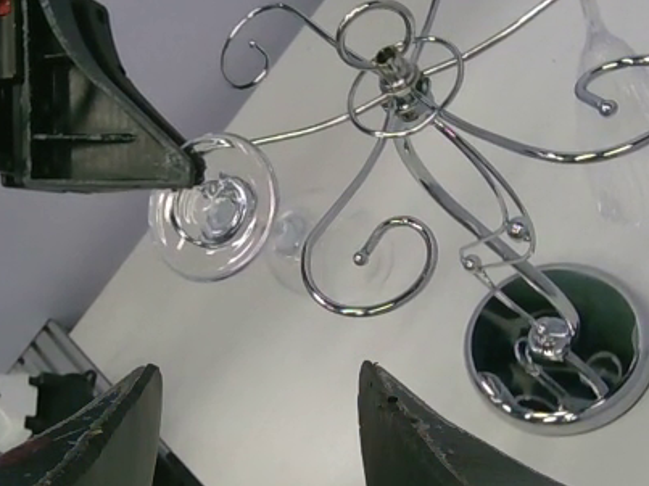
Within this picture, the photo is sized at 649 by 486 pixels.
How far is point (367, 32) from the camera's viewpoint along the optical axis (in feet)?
2.93

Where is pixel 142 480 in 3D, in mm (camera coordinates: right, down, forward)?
(-36, 47, 118)

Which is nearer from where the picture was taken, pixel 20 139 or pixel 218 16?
pixel 20 139

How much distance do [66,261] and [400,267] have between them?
0.52 metres

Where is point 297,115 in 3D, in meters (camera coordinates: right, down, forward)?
(-0.039, -0.173, 0.874)

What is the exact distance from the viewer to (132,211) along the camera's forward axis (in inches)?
37.25

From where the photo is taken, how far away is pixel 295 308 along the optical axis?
69.5 centimetres

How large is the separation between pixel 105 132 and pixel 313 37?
70.4cm

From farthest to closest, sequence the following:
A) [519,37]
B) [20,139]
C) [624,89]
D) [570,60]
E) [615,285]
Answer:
[519,37] > [570,60] > [624,89] > [615,285] > [20,139]

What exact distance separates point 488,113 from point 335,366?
12.58 inches

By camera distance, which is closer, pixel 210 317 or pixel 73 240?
pixel 210 317

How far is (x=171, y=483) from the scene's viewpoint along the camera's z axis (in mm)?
638

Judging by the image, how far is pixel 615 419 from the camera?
1.582ft

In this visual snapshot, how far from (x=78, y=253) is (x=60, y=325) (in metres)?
0.12

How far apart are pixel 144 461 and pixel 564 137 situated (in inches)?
23.82

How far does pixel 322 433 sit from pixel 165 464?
0.19 meters

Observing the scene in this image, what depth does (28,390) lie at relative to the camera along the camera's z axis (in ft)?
1.90

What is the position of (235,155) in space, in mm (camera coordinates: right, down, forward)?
(-41, -40, 292)

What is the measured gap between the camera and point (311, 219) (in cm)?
75.4

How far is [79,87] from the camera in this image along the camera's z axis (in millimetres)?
299

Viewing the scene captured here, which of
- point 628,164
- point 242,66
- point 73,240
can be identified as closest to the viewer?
point 628,164

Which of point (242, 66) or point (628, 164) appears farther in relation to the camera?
point (242, 66)

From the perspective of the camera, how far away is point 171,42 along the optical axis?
904 mm
